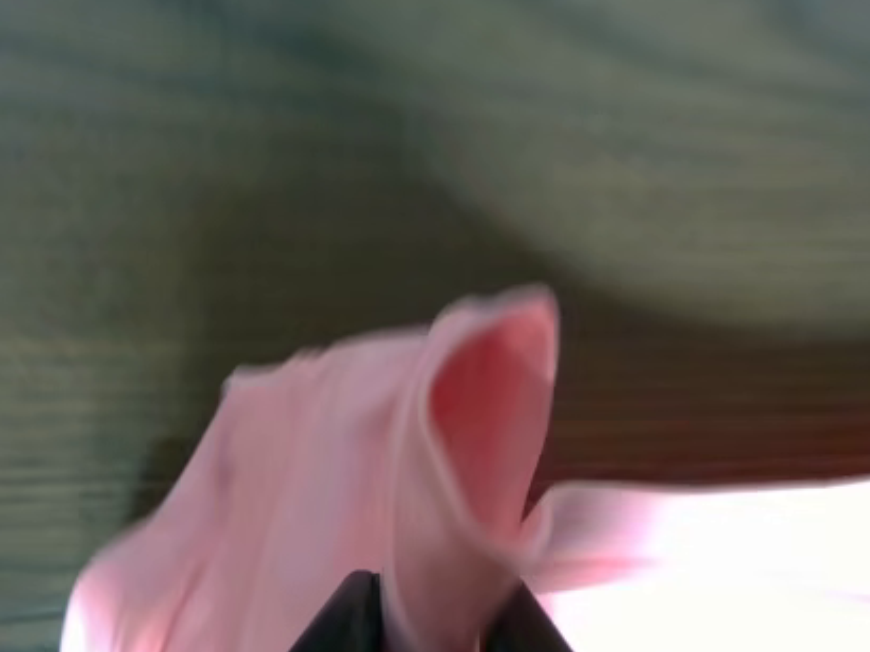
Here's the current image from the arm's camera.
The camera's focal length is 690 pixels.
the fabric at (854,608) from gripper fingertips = 0.176 metres
